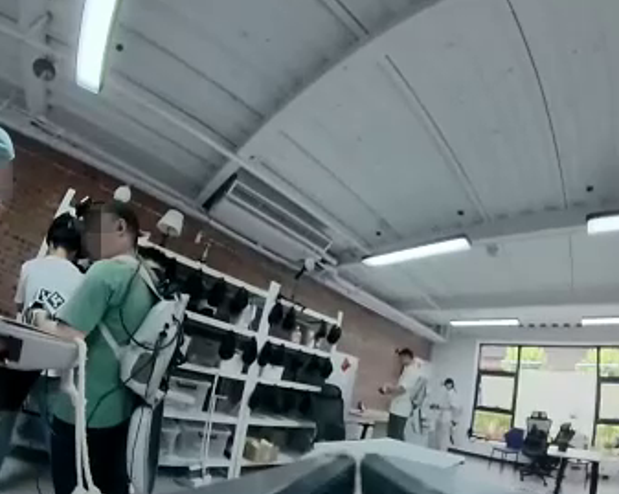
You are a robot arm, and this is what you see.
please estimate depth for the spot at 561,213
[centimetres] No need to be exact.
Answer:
188 cm
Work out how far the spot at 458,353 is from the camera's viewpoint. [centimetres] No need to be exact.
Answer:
430 cm
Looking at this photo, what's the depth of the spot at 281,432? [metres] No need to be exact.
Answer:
3.06 m
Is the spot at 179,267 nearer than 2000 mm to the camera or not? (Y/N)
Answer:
N
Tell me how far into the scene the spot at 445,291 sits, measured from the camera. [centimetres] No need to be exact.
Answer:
417 cm
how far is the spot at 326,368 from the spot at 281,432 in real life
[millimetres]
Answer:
1104 mm
